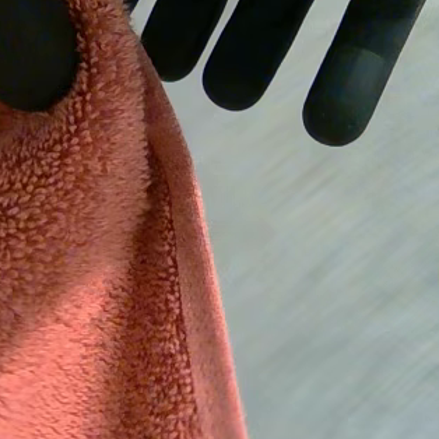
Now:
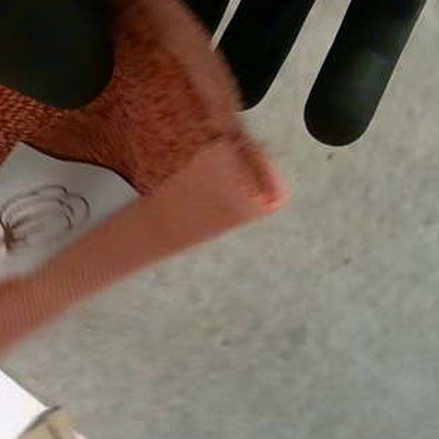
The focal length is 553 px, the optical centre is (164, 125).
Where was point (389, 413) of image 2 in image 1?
out of view
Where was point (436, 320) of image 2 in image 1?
out of view
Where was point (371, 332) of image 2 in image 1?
out of view
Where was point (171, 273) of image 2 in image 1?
out of view
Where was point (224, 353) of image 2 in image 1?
out of view
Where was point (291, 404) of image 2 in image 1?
out of view
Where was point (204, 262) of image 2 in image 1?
[383, 436]
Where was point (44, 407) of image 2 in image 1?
out of view
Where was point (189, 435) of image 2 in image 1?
out of view
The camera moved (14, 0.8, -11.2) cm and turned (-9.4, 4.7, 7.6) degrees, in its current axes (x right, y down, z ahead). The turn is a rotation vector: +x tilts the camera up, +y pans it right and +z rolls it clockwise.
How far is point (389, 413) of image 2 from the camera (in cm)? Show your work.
Match in image 1: out of view, so can't triangulate
Depth ≈ 69.5 cm
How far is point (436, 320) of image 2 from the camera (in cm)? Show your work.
Match in image 1: out of view, so can't triangulate
Depth ≈ 67.9 cm
